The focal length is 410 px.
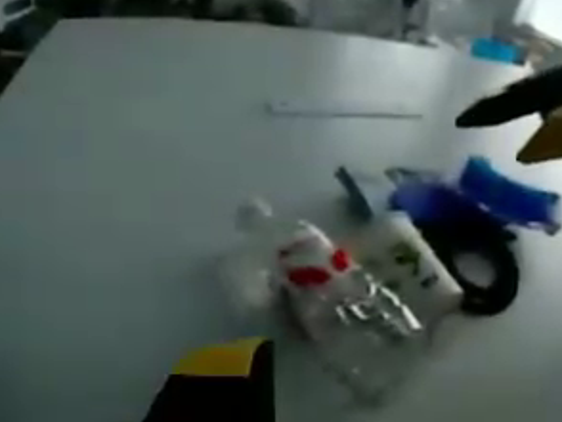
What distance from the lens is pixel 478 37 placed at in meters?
1.908

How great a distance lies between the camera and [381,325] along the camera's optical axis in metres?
0.251

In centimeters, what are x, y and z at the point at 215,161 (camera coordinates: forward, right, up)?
(46.4, -7.8, 5.4)

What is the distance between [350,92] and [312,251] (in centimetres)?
51.8

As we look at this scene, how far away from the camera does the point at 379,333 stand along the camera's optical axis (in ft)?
0.825

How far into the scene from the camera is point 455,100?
0.818m

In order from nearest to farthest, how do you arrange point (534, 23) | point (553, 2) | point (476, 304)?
point (476, 304) → point (553, 2) → point (534, 23)

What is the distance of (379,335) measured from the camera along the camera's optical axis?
252 mm

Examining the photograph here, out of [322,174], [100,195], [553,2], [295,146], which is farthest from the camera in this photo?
[553,2]

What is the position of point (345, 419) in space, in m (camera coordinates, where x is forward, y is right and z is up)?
(0.233, 0.030, -0.132)

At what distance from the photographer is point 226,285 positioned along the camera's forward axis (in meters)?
0.318

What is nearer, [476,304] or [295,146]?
[476,304]

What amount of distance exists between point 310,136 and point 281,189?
143mm

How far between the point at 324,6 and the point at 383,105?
116.5cm

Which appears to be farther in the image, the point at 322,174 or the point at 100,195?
the point at 322,174

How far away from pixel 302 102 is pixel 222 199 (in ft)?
0.990

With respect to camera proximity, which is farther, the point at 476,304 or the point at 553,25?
the point at 553,25

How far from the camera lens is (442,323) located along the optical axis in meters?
0.304

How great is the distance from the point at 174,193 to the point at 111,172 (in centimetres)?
8.2

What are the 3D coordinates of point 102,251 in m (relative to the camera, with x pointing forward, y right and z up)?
(0.326, -0.158, -0.036)

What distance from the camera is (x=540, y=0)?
7.166 feet

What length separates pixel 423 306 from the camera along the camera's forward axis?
26.0cm

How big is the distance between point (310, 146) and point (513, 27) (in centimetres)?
276.8
